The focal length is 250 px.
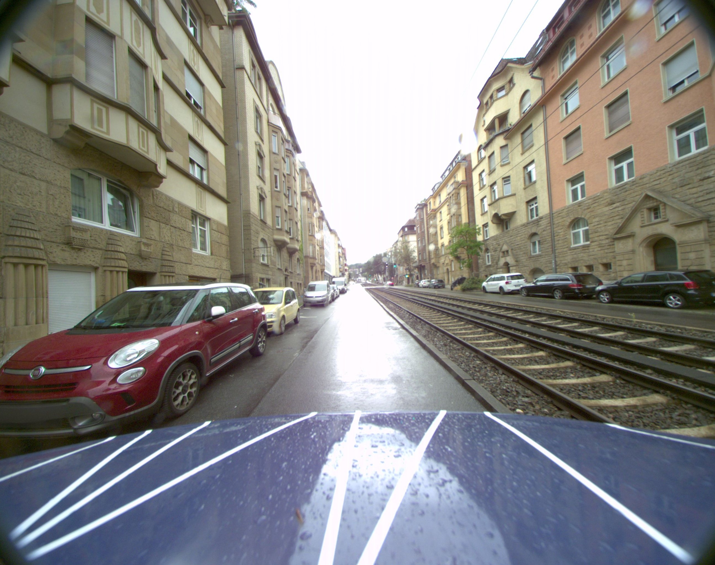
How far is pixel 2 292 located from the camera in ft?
15.7

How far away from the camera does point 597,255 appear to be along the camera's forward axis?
55.4ft

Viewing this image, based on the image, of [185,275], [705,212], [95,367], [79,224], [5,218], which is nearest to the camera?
[95,367]

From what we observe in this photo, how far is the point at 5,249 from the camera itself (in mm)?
4812

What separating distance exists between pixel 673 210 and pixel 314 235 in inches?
1325

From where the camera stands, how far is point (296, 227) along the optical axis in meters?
25.6

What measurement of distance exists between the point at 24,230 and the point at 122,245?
2.18m

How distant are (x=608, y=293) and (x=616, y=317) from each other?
3552 millimetres

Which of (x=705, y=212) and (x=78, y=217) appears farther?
(x=705, y=212)

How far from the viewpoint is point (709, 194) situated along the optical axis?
37.3 ft

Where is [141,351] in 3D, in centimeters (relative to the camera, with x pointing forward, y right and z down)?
(283, -245, 75)

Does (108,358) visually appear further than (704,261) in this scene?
No

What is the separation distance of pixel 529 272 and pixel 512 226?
17.7 feet

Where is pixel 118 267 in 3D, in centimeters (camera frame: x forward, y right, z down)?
(698, -669, -49)

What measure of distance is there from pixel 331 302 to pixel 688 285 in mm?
18278

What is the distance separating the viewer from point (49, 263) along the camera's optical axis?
5.58 m

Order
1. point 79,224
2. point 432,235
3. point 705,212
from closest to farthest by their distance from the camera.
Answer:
point 79,224, point 705,212, point 432,235

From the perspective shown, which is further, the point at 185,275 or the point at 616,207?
the point at 616,207

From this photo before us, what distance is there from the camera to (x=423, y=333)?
7.93 meters

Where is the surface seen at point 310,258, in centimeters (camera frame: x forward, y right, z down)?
(3645, -700, -394)

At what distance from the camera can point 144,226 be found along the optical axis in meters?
8.15

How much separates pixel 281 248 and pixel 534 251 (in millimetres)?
23345

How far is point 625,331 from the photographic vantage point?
21.6 ft
